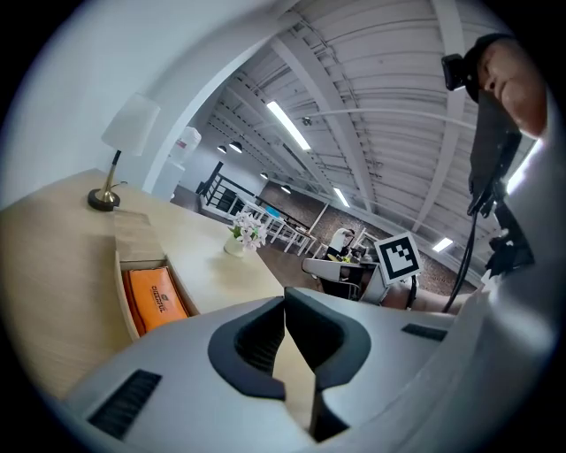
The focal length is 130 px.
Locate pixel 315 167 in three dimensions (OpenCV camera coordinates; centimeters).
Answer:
(95.2, -182.2, 398.2)

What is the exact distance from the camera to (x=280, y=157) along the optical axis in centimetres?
464.8

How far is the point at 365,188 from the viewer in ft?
10.40

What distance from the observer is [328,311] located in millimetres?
67

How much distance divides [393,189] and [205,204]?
15.824ft

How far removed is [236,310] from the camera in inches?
2.91

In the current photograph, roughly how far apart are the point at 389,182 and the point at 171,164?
409.0 cm

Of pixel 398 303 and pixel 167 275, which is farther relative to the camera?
pixel 167 275

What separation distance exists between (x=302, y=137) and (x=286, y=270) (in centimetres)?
264.6

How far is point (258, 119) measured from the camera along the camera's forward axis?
10.737 feet

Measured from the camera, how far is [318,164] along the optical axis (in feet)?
12.93

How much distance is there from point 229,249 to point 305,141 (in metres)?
2.38

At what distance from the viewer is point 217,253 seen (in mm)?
517

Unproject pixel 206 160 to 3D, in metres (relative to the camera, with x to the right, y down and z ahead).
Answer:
(-3.023, -2.475, 4.387)

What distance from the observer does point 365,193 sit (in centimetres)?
334.3

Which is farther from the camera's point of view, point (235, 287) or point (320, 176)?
point (320, 176)

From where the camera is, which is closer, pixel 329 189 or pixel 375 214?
pixel 375 214

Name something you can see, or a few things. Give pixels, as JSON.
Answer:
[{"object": "container", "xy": [133, 238]}]
